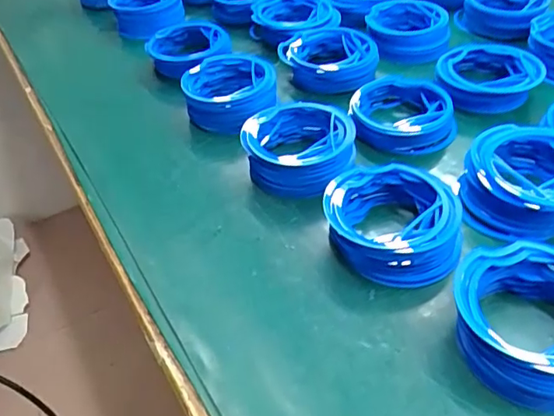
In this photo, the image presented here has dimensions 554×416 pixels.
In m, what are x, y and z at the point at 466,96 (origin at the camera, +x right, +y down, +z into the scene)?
(0.198, -0.116, 0.552)

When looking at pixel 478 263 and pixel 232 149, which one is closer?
pixel 478 263

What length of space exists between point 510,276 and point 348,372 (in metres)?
0.133

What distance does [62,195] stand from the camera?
151.2cm

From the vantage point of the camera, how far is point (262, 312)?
38.2 cm

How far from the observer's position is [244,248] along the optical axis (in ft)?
1.404

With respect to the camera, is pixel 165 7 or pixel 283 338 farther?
pixel 165 7

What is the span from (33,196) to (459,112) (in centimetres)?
129.3

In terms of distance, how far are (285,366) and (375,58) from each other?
365mm

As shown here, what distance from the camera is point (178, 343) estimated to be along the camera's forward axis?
37.0cm

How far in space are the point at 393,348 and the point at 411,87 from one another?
1.007 ft

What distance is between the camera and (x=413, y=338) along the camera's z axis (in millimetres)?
363

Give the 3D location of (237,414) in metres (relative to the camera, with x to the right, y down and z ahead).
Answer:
(-0.024, 0.128, 0.330)

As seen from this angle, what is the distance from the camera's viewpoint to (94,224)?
0.458 m

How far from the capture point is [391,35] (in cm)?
66.4

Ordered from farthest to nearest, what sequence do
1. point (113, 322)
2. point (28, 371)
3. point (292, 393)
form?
point (113, 322)
point (28, 371)
point (292, 393)

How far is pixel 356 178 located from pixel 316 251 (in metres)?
0.068

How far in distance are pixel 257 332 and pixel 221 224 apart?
111 mm

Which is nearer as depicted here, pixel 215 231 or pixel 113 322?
pixel 215 231

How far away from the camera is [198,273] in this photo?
416 millimetres

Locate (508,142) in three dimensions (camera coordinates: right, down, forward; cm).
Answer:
(20.6, -5.8, 47.0)

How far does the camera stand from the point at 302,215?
452 millimetres

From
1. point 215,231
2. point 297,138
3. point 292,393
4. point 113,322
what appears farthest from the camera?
point 113,322
